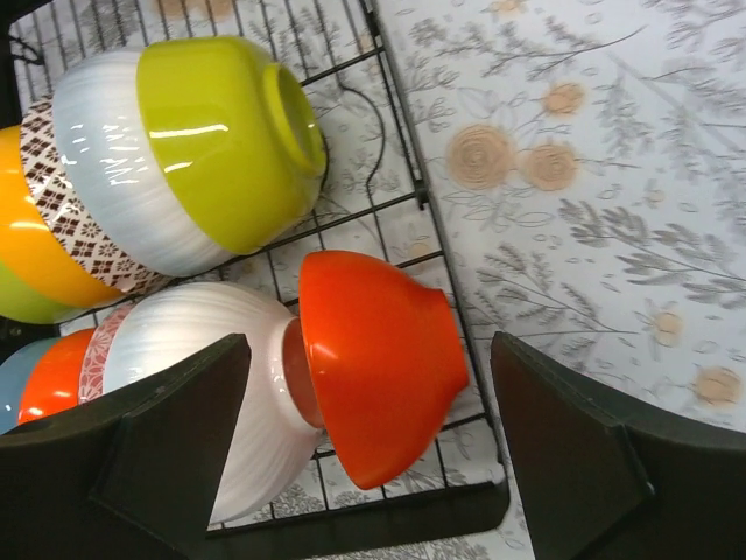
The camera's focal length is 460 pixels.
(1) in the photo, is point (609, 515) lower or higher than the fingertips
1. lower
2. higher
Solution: 1
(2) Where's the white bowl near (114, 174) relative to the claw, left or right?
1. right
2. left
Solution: 2
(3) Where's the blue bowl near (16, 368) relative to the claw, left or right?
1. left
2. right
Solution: 1
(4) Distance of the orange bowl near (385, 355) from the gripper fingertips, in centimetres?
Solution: 2.2 cm
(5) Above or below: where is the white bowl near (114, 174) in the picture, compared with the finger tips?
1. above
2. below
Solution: 1
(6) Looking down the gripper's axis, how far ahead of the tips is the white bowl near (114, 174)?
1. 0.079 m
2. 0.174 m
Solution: 1
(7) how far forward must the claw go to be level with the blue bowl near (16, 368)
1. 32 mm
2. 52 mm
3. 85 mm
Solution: 1
